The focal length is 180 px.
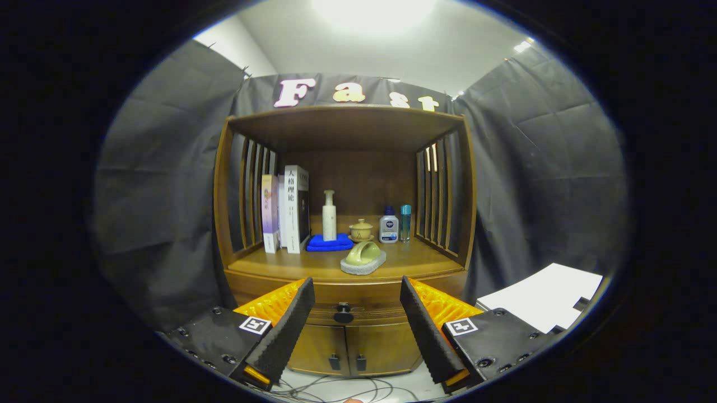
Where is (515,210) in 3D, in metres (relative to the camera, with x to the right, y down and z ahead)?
(0.848, 0.009, 0.765)

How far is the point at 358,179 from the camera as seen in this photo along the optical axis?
2.221 ft

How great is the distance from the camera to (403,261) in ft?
1.397

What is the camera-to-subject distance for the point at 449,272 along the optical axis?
0.346 meters

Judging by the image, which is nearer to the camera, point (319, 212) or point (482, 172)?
point (319, 212)

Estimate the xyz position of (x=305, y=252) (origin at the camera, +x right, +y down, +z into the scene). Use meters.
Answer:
(-0.161, 0.141, 0.483)

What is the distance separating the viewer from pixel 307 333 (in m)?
0.304

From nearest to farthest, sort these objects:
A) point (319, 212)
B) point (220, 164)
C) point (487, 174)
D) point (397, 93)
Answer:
1. point (220, 164)
2. point (319, 212)
3. point (487, 174)
4. point (397, 93)

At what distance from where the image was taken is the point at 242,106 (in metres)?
0.847

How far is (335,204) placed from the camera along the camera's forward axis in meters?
0.672

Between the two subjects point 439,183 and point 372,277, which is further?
point 439,183

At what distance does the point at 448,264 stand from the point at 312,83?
1.526 metres

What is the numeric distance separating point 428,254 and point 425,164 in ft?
1.115

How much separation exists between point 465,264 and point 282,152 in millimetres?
715

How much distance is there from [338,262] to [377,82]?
1456mm

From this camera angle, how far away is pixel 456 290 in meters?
0.335

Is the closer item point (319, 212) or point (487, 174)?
point (319, 212)

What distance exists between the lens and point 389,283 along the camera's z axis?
1.061 feet

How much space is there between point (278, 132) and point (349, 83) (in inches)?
43.00

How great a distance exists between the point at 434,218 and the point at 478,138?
1029 mm

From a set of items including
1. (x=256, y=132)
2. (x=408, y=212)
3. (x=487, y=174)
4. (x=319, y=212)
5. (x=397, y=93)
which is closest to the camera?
(x=256, y=132)

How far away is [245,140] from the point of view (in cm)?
40.0

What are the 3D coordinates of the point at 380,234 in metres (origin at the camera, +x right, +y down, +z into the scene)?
(0.057, 0.098, 0.598)
